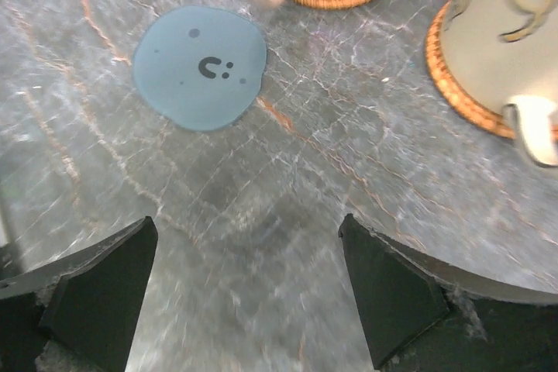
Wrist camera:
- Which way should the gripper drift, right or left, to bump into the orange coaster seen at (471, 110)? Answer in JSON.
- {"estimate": "right"}
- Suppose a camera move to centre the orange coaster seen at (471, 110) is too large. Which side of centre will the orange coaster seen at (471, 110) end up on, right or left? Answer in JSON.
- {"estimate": "left"}
